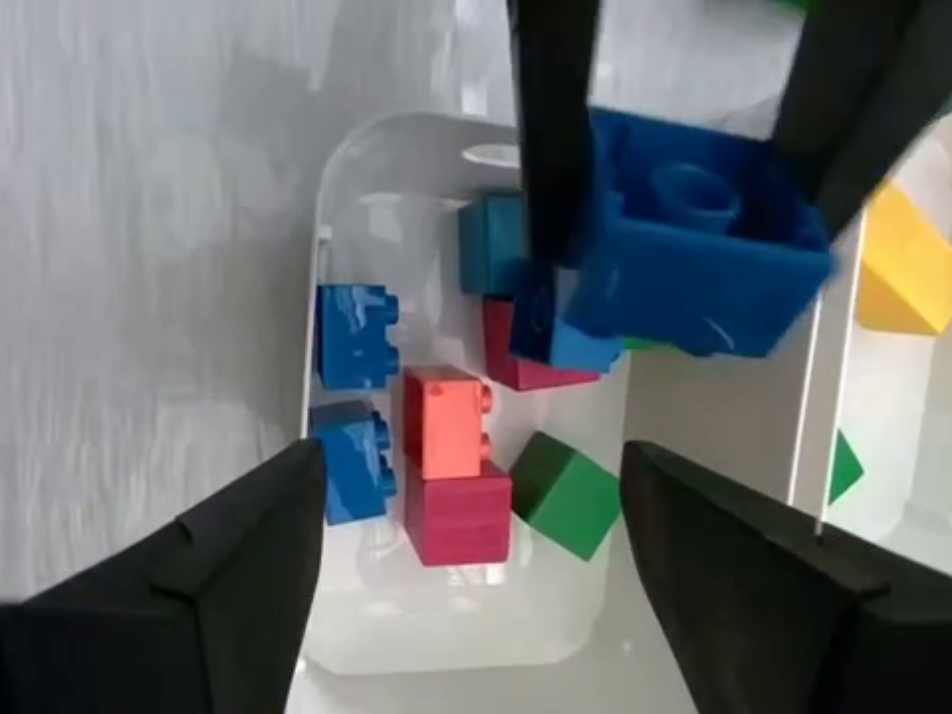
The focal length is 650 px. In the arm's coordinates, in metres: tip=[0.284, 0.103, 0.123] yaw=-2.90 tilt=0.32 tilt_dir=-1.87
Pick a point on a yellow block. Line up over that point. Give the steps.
Yellow block: at (909, 268)
Going straight down, the gripper lands at: (388, 378)
Gap right in the picture ≈ 0.196 m
Gap up in the picture ≈ 0.040 m
Picture right, in the arm's axes = (cos(yaw), sin(yaw)) = (cos(-2.90), sin(-2.90)) = (-0.971, -0.239)
Picture up, in the arm's axes = (-sin(yaw), cos(yaw)) = (0.239, -0.971)
Move = gap right × picture right + gap up × picture up = 0.196 × (-0.971, -0.239) + 0.040 × (0.239, -0.971) = (-0.181, -0.086) m
New position = tip + move = (0.284, 0.103) + (-0.181, -0.086) = (0.103, 0.017) m
Distance to move = √((-0.181)² + (-0.086)²) = 0.200 m
Lined up to begin with (within 0.02 m)? 0.200 ≥ 0.02, so no
